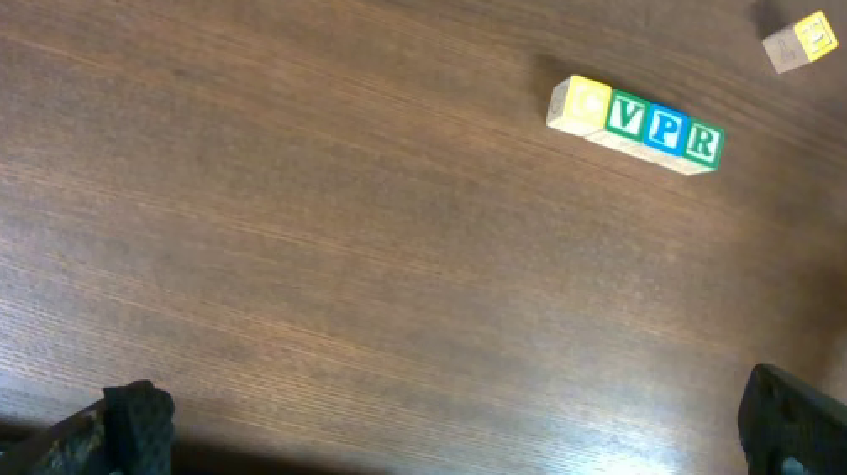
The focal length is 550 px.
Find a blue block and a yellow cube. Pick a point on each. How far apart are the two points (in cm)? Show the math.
Blue block: pixel (668, 123), depth ≈ 37.2 cm
Yellow cube: pixel (578, 109), depth ≈ 36.1 cm
Offset across the image ≈ 6.4 cm
Depth offset = 37.2 − 36.1 = 1.1 cm
Distance = √(offset across the image² + depth offset²) = √(6.4² + 1.1²) = 6.5 cm
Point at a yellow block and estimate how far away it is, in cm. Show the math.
Position in the image: (814, 31)
Edge pixels: (806, 17), (824, 53)
Span in pixels = √((824 − 806)² + (53 − 17)²) = 40 px
Physical span ≈ 3.0 cm
Distance from the camera = focal length × physical span ÷ span in pixels = 550 × 3.0 ÷ 40 = 41.2 cm
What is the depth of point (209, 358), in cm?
32.8
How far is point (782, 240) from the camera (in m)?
0.420
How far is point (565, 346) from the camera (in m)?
0.378
